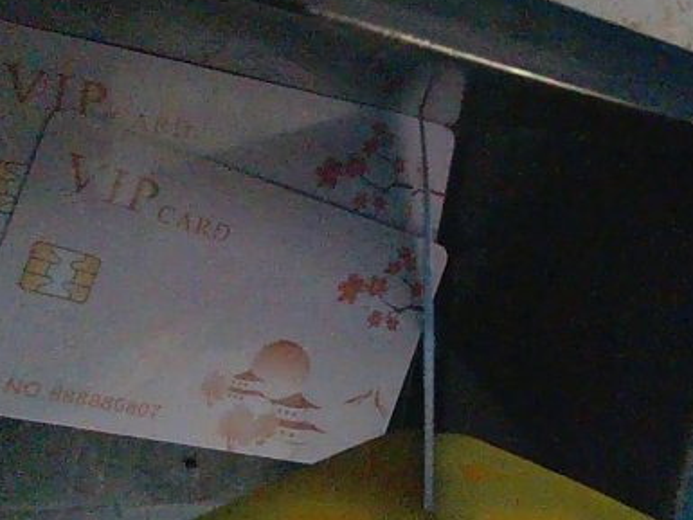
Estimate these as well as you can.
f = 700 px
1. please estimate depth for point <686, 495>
10.3 centimetres
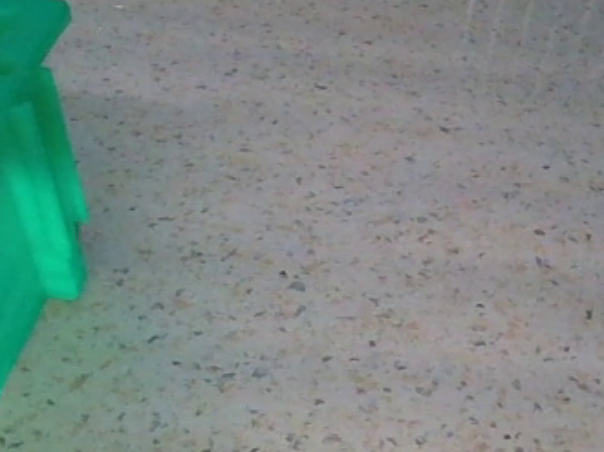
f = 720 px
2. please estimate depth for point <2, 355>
19.4 centimetres
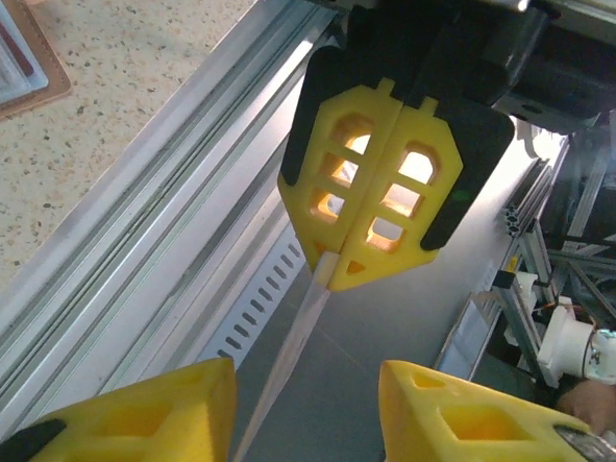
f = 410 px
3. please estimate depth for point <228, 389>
8.6 centimetres
